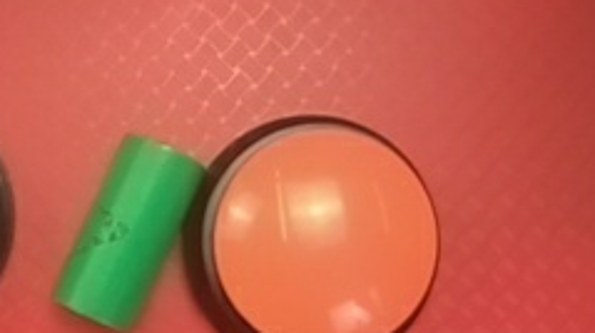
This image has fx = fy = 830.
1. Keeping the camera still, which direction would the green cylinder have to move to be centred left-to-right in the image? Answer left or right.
Right
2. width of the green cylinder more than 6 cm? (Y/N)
N
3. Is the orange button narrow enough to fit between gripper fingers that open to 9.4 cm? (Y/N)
Y
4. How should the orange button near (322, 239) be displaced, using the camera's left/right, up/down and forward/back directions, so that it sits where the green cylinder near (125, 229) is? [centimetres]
Left by 6.1 cm, up by 0.3 cm and forward by 0.5 cm
